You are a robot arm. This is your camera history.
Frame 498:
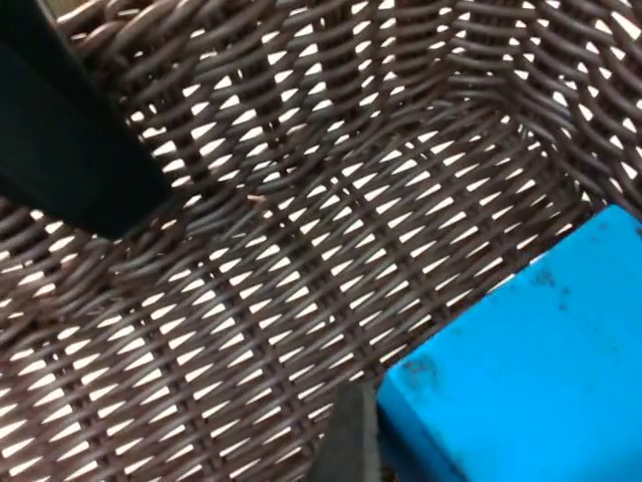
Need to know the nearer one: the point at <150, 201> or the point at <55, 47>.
The point at <55, 47>.
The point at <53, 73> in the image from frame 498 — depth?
Roughly 115 millimeters.
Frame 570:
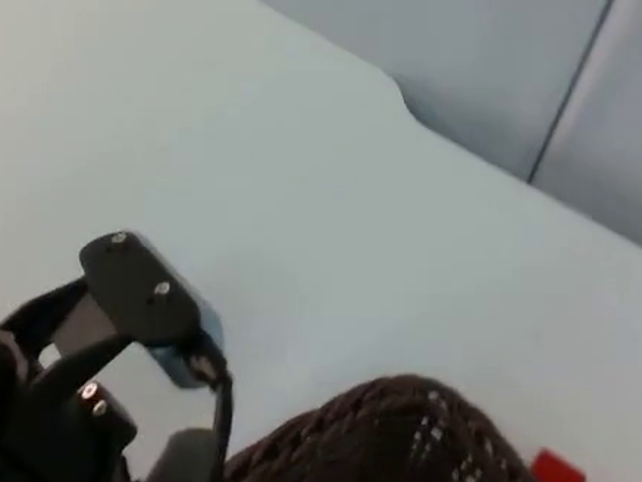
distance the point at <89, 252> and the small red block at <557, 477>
Roughly 305 millimeters.
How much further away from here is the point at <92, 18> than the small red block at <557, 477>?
Roughly 230 millimeters.
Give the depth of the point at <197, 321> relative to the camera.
Roughly 344 millimeters.
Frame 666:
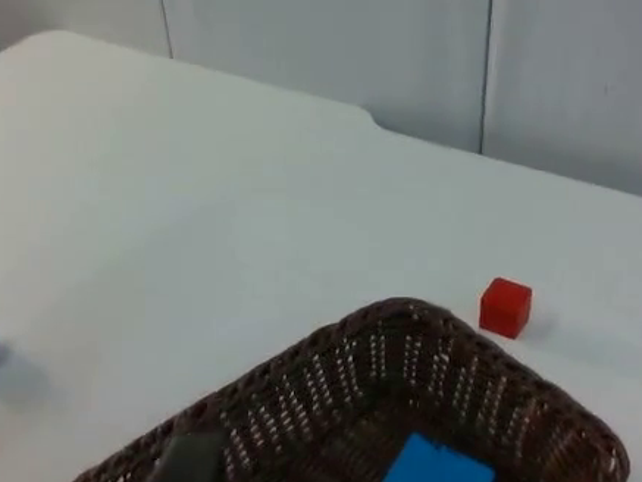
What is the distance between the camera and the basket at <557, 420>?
Roughly 535 millimeters.
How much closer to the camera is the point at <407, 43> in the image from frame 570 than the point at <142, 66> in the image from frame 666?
379 millimeters.
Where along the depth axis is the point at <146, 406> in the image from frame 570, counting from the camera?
Roughly 546 millimeters.
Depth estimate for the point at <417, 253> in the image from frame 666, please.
Roughly 758 millimeters.
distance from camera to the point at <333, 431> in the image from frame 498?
Roughly 92 millimeters.
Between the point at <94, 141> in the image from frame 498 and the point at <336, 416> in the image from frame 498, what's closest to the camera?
The point at <336, 416> in the image from frame 498.
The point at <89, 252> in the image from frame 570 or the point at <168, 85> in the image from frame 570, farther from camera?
The point at <168, 85> in the image from frame 570.
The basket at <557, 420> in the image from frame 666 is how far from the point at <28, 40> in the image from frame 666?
Roughly 879 millimeters.
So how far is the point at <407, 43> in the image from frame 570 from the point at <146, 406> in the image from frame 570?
Roughly 337 millimeters.
